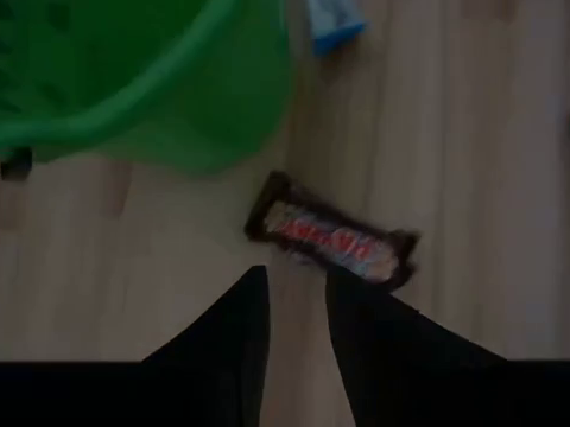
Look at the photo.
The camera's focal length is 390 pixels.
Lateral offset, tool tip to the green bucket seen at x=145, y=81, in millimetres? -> Close to 45 mm to the left.
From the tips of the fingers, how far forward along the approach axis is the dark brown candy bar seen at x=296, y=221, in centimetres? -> Still 11.4 cm.
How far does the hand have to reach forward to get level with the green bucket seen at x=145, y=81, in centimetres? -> That'd be 2.3 cm.
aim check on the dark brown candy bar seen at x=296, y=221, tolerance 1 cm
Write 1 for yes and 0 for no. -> 0
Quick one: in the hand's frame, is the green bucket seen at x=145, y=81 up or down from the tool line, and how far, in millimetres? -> For the arm to point straight at the green bucket seen at x=145, y=81, its up/down shift in the gripper's frame is 53 mm up.
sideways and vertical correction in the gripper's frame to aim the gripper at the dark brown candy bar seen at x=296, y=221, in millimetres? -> The gripper should go 9 mm to the right and 26 mm down.
